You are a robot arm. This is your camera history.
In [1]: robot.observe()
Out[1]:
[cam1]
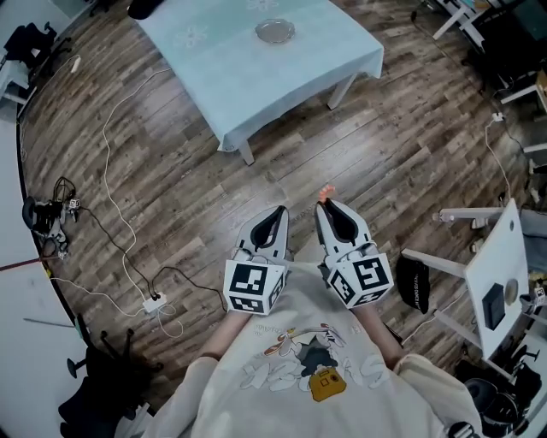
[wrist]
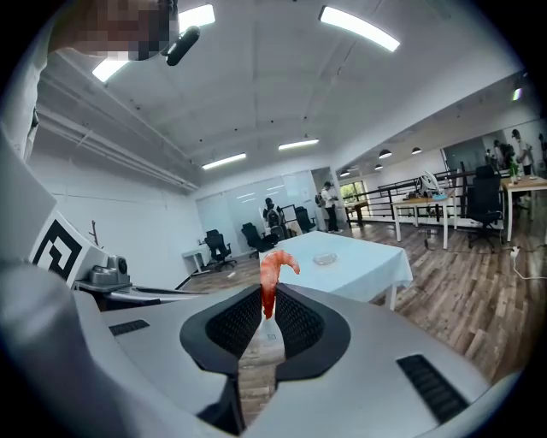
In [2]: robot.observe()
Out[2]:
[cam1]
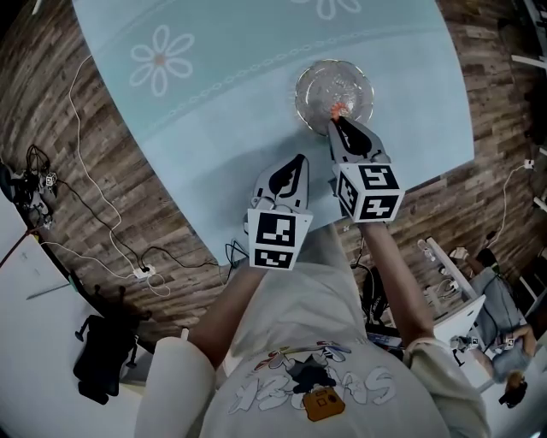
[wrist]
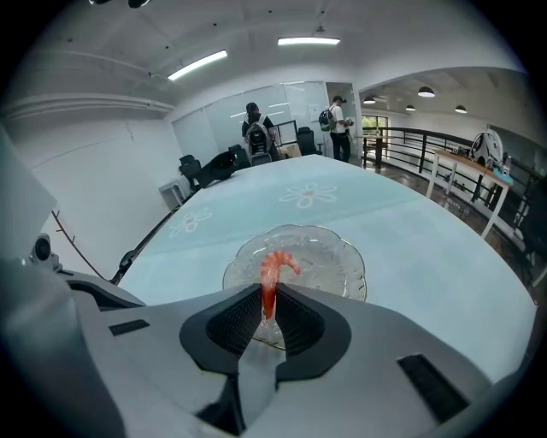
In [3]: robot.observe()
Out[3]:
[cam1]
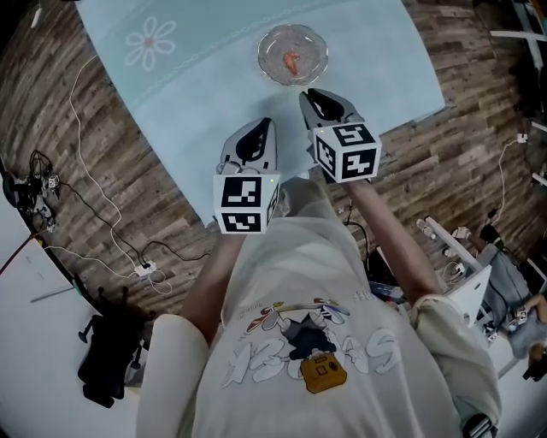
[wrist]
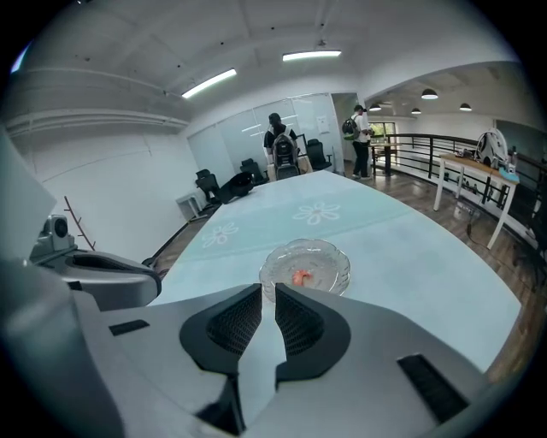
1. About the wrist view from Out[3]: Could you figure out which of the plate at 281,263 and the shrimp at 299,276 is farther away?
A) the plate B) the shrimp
A
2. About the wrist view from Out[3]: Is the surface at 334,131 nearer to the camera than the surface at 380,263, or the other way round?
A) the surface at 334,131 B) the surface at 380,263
B
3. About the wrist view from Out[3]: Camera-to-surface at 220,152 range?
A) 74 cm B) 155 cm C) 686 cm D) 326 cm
D
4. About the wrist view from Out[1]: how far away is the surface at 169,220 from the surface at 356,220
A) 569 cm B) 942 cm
A
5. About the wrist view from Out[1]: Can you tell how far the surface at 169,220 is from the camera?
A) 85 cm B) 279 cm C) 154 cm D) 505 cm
B
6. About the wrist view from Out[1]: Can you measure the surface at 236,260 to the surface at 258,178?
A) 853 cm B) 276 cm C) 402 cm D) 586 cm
B
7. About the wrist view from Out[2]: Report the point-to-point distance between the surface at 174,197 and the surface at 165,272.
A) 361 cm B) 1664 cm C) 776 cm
A
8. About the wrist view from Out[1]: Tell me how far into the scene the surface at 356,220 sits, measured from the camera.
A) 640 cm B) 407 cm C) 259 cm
B
